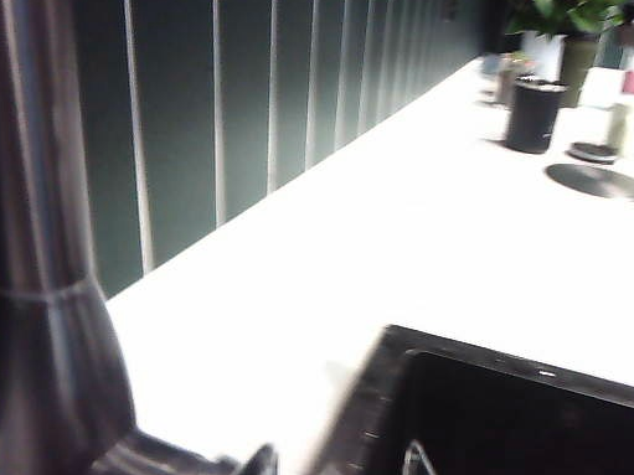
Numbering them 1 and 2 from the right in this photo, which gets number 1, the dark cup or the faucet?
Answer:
the dark cup
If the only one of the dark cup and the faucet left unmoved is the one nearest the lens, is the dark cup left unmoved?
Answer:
no
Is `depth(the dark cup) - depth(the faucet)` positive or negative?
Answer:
positive
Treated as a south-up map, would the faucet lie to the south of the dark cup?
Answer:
no
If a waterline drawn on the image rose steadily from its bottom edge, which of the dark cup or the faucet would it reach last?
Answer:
the dark cup
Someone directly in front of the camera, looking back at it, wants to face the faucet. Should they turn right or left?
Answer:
right
